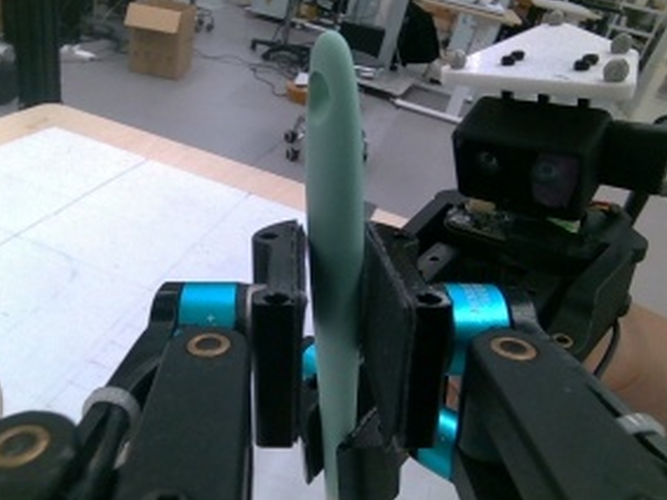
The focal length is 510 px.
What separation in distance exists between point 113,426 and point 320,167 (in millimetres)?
54

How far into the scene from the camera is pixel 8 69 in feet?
6.496

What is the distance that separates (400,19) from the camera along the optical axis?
332.9 centimetres

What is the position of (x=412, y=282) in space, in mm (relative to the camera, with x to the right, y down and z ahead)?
(12, 5, 82)

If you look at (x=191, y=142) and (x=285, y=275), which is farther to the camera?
(x=191, y=142)

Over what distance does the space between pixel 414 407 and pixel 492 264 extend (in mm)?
105

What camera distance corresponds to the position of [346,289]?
3.75 inches

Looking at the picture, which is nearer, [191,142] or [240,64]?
[191,142]

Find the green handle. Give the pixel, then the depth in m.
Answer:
[337, 196], 0.092 m

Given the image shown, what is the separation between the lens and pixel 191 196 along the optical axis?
506 millimetres

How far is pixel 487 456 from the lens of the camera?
0.074m

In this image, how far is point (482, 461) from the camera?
75 millimetres

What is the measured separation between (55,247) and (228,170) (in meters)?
0.259

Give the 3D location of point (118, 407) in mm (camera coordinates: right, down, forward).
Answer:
(-27, 20, 62)

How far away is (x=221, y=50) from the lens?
11.189 ft

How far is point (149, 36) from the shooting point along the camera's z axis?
2617 mm

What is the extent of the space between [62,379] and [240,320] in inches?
10.44

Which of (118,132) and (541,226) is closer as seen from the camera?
(541,226)
